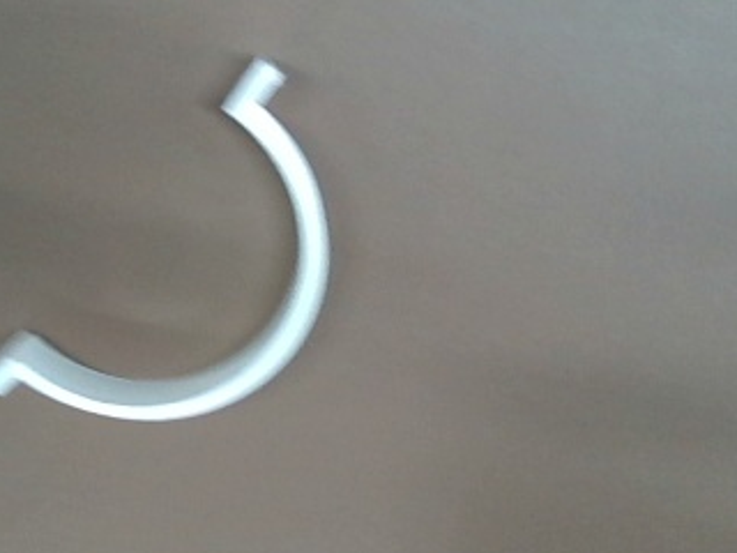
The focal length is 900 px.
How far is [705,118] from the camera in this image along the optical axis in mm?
402

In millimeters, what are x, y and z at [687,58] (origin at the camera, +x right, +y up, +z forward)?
(132, 92, 393)

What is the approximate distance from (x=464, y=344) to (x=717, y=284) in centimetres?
11.8

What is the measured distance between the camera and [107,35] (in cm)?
36.1

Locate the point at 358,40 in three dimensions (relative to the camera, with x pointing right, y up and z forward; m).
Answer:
(-0.005, 0.099, 0.374)

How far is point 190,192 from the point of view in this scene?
15.24 inches

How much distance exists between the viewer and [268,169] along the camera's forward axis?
1.273 feet

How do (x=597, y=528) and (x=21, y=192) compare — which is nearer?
(x=21, y=192)

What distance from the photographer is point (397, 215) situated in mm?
402

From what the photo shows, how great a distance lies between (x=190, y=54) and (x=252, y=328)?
127 millimetres

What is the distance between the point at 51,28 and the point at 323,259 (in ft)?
0.494

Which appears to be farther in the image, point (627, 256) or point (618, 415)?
point (618, 415)

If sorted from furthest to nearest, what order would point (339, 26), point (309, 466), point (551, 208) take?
1. point (309, 466)
2. point (551, 208)
3. point (339, 26)

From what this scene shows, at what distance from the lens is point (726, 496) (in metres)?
0.471

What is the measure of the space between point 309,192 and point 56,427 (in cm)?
17.2

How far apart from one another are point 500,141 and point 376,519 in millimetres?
197

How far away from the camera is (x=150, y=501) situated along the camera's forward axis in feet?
1.437

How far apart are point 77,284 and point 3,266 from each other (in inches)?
1.36

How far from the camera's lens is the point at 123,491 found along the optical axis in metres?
0.435

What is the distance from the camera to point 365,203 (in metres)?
0.398

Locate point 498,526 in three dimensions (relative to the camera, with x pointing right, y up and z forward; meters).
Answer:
(0.064, -0.126, 0.464)

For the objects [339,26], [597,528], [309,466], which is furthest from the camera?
[597,528]

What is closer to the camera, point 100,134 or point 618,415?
point 100,134
